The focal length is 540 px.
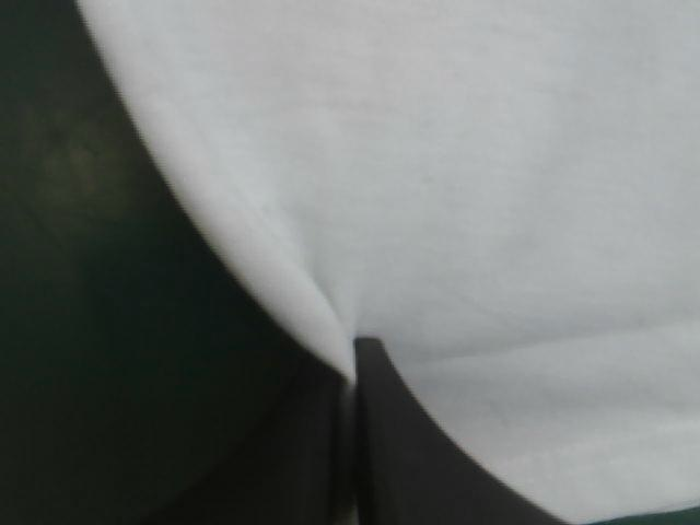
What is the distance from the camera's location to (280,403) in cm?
8.9

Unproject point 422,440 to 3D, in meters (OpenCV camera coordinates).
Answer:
(0.011, 0.029, 0.078)

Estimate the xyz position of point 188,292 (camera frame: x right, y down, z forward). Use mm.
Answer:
(-30, 11, 104)

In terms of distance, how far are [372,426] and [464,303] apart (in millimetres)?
46

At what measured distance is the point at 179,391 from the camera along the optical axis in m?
0.112

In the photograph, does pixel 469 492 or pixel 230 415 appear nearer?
pixel 469 492

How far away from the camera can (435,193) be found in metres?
0.114

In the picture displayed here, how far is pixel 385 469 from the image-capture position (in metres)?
0.070

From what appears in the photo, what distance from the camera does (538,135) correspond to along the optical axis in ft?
0.373

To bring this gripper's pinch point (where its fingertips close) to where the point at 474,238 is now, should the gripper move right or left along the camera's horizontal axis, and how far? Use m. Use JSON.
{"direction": "right", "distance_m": 0.026}

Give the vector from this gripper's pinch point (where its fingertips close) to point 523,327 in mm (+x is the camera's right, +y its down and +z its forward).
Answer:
(39, -11, 3)

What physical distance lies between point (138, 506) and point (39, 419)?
3.0 centimetres

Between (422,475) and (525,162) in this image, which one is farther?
(525,162)

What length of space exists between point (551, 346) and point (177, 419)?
8.5cm

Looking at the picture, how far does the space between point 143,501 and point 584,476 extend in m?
0.105

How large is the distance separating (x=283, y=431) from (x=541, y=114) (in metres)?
0.081

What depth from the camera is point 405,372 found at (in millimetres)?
126

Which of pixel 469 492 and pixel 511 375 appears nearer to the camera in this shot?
pixel 469 492

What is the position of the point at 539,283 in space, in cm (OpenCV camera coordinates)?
(4.3, 1.1, 12.0)

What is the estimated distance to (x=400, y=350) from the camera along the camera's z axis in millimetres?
122

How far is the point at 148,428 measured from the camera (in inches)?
4.52

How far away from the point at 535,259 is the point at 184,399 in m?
0.080

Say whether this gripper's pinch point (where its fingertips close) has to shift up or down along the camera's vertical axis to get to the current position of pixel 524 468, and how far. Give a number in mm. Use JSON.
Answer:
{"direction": "down", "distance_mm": 26}

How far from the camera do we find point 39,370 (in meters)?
0.108

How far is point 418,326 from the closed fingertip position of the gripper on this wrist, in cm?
1.8
